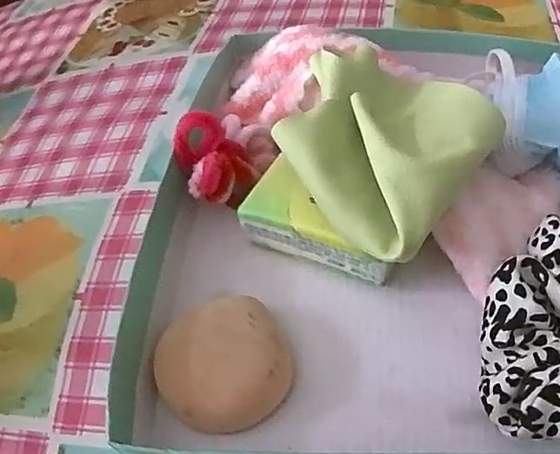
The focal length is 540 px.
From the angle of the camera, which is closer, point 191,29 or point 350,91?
point 350,91

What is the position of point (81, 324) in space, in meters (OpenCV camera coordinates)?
(-0.087, 0.036, 0.218)

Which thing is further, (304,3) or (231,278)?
(304,3)

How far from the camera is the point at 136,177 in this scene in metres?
0.269

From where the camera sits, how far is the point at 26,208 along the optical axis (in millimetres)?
273

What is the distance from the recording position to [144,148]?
0.283m

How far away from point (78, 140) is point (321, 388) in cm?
21.5

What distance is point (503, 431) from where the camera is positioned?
5.75 inches

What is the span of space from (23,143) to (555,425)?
331 millimetres

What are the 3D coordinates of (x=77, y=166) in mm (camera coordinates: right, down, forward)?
(-114, -39, 286)

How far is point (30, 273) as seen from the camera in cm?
24.3

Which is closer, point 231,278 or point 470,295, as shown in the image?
point 470,295

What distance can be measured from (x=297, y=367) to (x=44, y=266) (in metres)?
0.139

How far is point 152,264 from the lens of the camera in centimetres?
20.2

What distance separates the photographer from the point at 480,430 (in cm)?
15.9

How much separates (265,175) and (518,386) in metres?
0.125

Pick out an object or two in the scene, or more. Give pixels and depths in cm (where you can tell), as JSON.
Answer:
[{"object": "shallow mint-green cardboard tray", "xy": [134, 319], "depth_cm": 18.5}, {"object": "pale blue face mask", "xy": [556, 124], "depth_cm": 20.1}, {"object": "red fuzzy hair tie", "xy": [203, 154]}, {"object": "round tan sponge puff", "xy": [225, 365], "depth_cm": 17.3}, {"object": "lime-green folded cloth", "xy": [390, 154], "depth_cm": 17.1}]

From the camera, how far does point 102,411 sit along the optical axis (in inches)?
7.57
